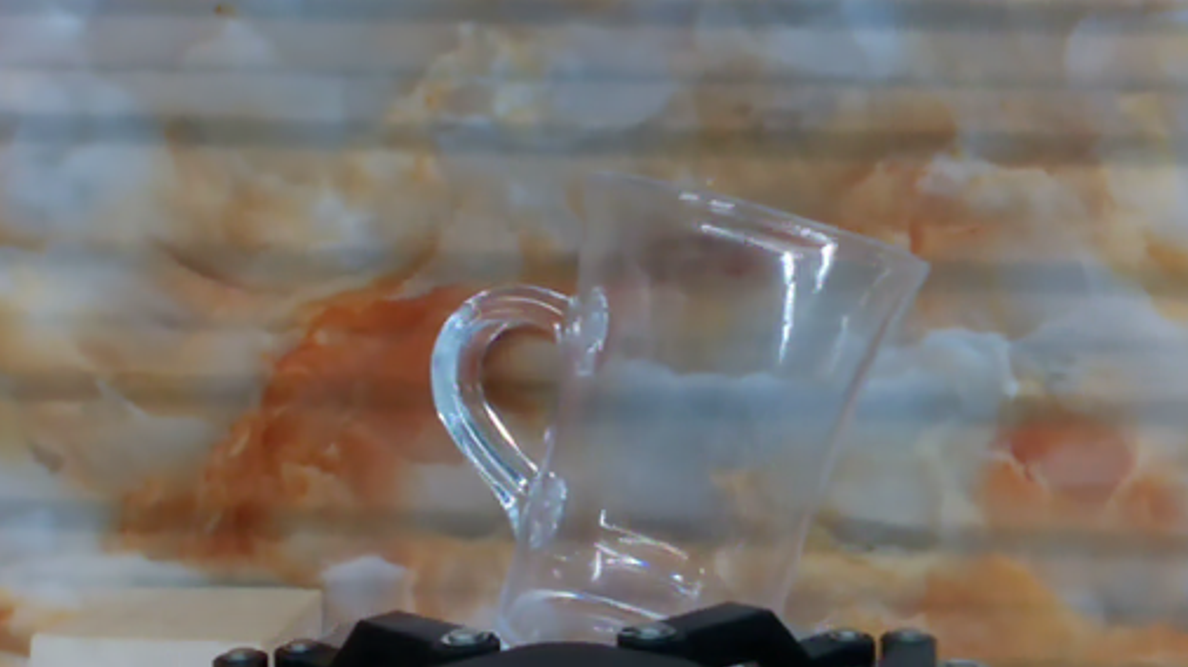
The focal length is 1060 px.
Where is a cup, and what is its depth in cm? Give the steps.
Pixel: (721, 327)
Endpoints: (443, 333), (820, 496)
Size in pixels = sqrt((820 - 443)**2 + (496 - 333)**2) = 411 px
True size ~ 12.7 cm
Depth = focal length * true size / size in pixels = 1060 * 12.7 / 411 = 32.8 cm
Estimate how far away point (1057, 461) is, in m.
0.325
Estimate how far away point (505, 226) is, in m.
0.330
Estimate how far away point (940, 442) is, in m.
0.326
